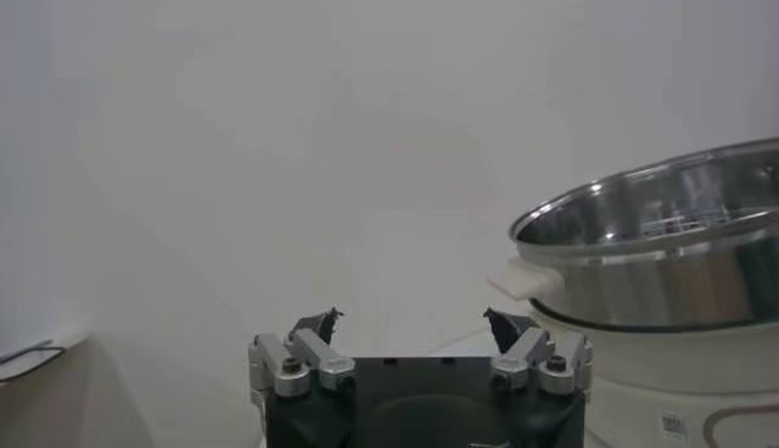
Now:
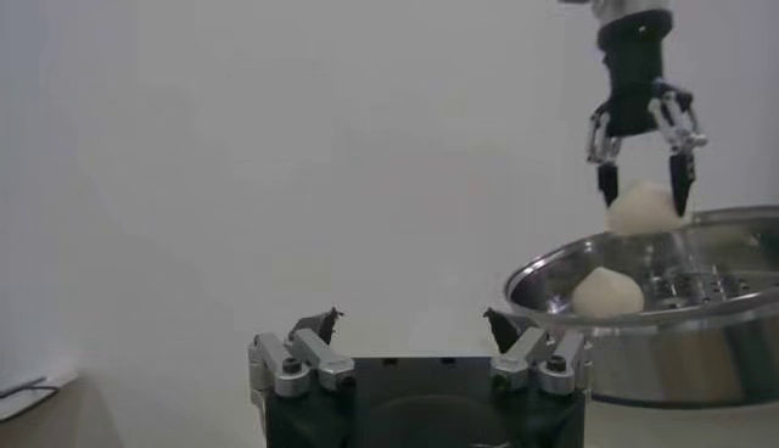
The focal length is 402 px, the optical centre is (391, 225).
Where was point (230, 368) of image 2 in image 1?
[234, 327]
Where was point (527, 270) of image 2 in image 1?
[534, 214]
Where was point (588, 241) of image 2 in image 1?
[595, 185]
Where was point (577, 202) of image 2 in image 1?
[581, 153]
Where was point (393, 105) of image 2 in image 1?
[390, 55]
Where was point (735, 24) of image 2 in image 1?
out of view
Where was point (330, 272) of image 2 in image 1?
[331, 229]
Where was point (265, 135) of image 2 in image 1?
[259, 90]
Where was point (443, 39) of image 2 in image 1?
out of view
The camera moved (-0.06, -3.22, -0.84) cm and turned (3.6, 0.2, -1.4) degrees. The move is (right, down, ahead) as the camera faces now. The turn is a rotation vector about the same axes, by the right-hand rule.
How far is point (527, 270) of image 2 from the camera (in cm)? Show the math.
Match in image 1: (534, 214)
Lens distortion: small
Corrected for the turn = (534, 214) rotated by (-3.6, -0.2, 1.4) degrees = (532, 243)
Disparity in y = 243 - 270 = -27 px
Pixels from centre = 243 - 225 = 18 px
Depth = (focal length * move down - pixels from centre * move ahead) / disparity = (402 * (-3.22) - 18 * (-0.84)) / (-27) = (-1294.44 - (-15.12)) / (-27) = -1279.32 / (-27) = 47.4 cm
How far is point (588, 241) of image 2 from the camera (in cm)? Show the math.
Match in image 1: (595, 185)
Lens distortion: small
Corrected for the turn = (595, 185) rotated by (-3.6, -0.2, 1.4) degrees = (593, 215)
Disparity in y = 215 - 241 = -26 px
Pixels from centre = 215 - 225 = -10 px
Depth = (focal length * move down - pixels from centre * move ahead) / disparity = (402 * (-3.22) - (-10) * (-0.84)) / (-26) = (-1294.44 - 8.4) / (-26) = -1302.84 / (-26) = 50.1 cm
